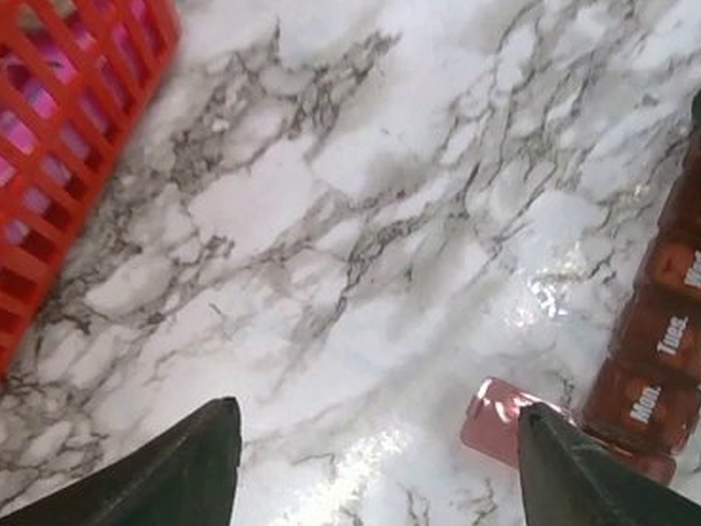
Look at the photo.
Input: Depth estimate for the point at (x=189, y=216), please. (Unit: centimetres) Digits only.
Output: 34.5
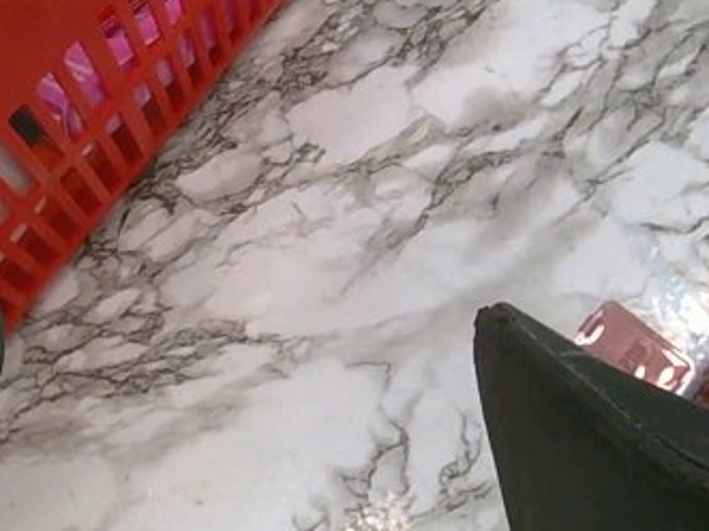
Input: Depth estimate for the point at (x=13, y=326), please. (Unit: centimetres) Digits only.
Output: 35.4
